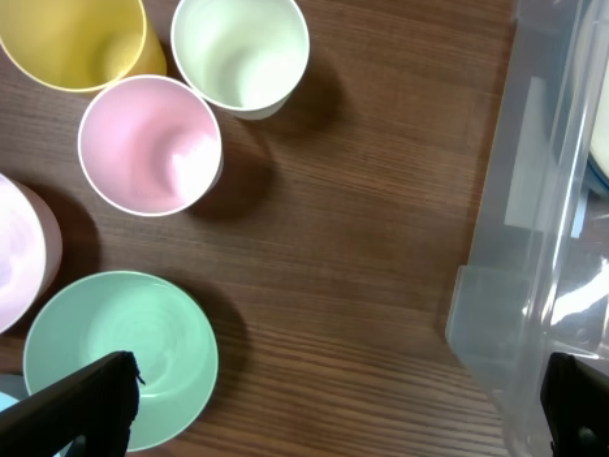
In image coordinates, the gripper lies on the following side of the yellow cup at pixel [69, 34]: right.
Compared with the pink cup at pixel [150, 145], the jaws are further to the right in the image.
Taking the pale green cup at pixel [238, 46] as reference, the yellow cup at pixel [69, 34] appears on the left side in the photo.
Toward the pink cup at pixel [150, 145], the pale green cup at pixel [238, 46] must move in the image in this vertical direction: down.
